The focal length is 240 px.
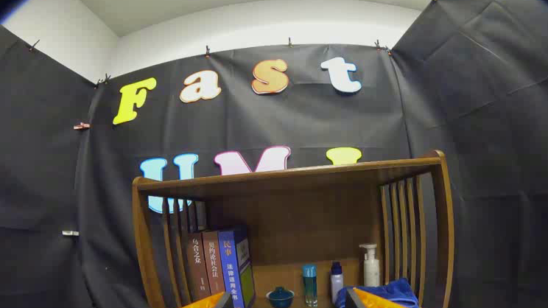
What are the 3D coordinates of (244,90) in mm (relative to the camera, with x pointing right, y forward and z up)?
(-166, 1300, 412)

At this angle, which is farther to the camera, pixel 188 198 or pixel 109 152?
pixel 109 152

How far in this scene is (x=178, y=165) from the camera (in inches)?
44.34

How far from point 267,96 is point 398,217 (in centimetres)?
98.8

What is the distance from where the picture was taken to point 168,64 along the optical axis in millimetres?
1394

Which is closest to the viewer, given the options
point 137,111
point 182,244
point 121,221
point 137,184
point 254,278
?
point 137,184

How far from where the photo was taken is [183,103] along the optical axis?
4.164 feet

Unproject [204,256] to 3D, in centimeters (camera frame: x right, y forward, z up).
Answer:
(-17.0, 50.5, -27.1)

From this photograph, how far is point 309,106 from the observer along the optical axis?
1.250 meters

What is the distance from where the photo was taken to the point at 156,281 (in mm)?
344

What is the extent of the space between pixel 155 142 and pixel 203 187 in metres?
0.908

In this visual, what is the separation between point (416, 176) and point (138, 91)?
4.948 ft

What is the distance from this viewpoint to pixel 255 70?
53.77 inches

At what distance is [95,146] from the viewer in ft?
3.692

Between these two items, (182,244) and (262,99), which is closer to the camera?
(182,244)

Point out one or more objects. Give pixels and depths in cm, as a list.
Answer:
- slim teal-capped bottle (309, 284): 52.5 cm
- blue cloth (400, 292): 38.9 cm
- small dark teal bowl (279, 296): 51.3 cm
- white pump bottle (370, 264): 53.4 cm
- wooden hutch (293, 177): 37.8 cm

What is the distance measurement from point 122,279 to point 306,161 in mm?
1191

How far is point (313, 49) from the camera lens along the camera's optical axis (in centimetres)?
145.7
